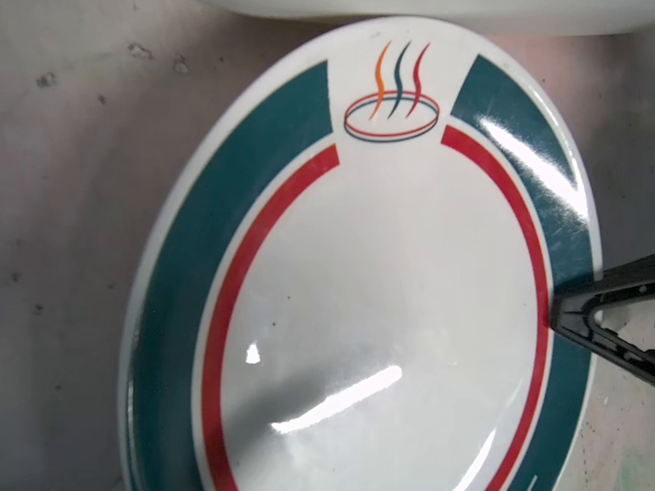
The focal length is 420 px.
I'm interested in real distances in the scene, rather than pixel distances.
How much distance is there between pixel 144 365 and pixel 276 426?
0.146 ft

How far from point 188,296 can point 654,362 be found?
6.61 inches

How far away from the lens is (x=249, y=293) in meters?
0.109

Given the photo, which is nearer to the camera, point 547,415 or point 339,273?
point 339,273

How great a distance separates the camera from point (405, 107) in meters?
0.123

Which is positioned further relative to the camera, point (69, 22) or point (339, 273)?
point (339, 273)

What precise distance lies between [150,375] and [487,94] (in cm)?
11.9

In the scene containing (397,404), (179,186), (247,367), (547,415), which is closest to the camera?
(179,186)

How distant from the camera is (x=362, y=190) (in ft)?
0.418

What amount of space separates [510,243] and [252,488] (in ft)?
0.383

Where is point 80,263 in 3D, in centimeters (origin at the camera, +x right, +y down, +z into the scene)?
(-5.5, 0.4, 9.5)

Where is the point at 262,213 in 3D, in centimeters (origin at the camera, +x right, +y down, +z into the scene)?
(-1.6, -0.7, 10.8)

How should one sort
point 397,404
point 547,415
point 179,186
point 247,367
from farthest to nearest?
point 547,415, point 397,404, point 247,367, point 179,186

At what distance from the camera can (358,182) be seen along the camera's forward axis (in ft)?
0.413

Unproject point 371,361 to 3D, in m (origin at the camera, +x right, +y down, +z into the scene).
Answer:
(0.014, 0.036, 0.131)

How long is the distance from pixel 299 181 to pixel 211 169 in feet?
0.096

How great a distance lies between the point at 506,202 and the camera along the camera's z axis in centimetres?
14.9

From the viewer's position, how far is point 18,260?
9.0cm

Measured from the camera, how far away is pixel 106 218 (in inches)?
3.87

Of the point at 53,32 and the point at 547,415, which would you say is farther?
the point at 547,415

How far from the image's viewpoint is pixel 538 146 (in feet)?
0.481

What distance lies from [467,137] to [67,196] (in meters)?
0.112

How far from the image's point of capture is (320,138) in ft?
0.372
